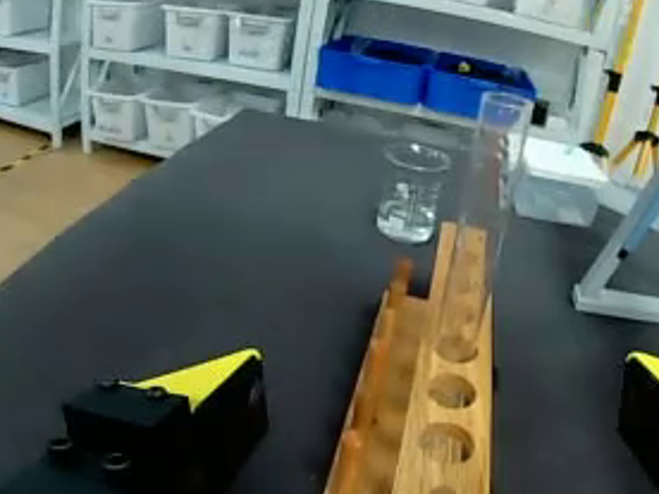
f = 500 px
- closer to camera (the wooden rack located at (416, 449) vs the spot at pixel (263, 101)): the wooden rack located at (416, 449)
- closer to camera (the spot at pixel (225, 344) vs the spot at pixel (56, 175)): the spot at pixel (225, 344)
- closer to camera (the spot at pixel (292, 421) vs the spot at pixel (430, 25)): the spot at pixel (292, 421)
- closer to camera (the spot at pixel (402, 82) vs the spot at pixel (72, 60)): the spot at pixel (402, 82)
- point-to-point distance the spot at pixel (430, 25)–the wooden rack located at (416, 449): 235 centimeters
